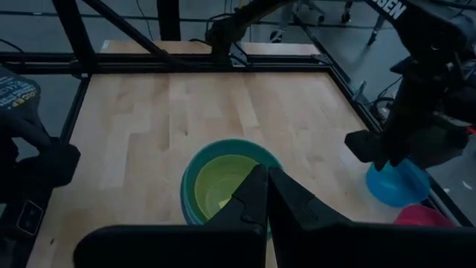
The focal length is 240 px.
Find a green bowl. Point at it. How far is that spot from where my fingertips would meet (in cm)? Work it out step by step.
Where the fingertips would meet: at (263, 177), depth ≈ 10.9 cm
Green bowl: at (224, 162), depth ≈ 37.5 cm
Forward = object depth - fingertip depth = 37.5 - 10.9 = 26.6 cm
Right of the fingertips ≈ -3.5 cm
Down from the fingertips ≈ 2.3 cm
Total distance = sqrt(forward^2 + right^2 + down^2) = sqrt(26.6^2 + (-3.5)^2 + 2.3^2) = 26.9 cm
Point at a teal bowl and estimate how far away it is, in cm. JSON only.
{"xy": [233, 146], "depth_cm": 38.4}
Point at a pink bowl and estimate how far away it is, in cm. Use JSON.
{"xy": [419, 215], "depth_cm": 46.5}
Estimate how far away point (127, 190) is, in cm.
45.1
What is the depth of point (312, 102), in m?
0.71
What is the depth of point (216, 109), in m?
0.63
